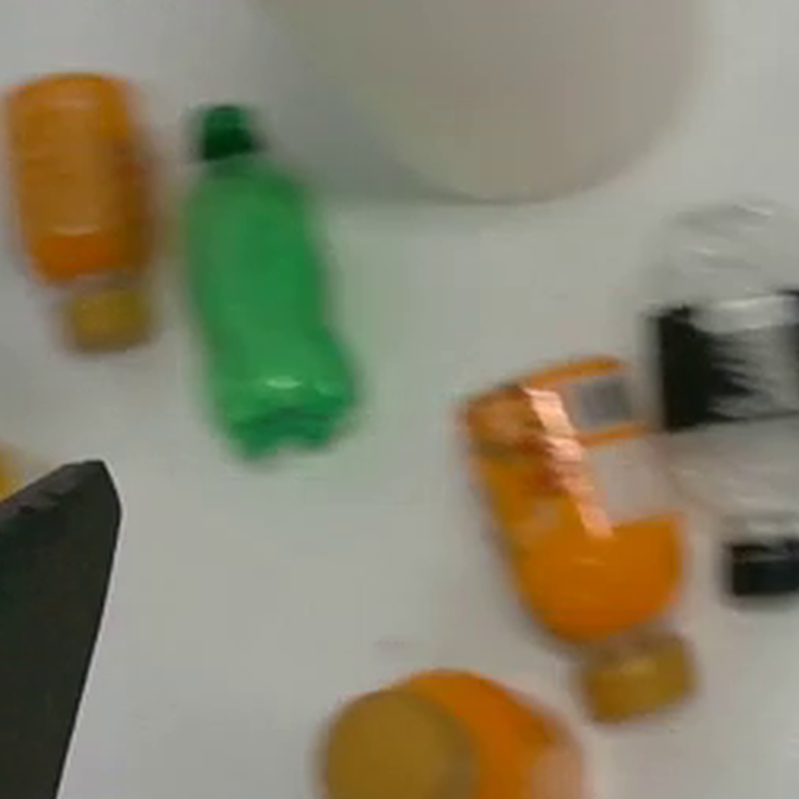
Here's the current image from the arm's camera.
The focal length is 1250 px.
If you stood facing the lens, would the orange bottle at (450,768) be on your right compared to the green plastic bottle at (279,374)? no
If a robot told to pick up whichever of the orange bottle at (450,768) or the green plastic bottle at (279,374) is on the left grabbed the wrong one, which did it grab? the orange bottle
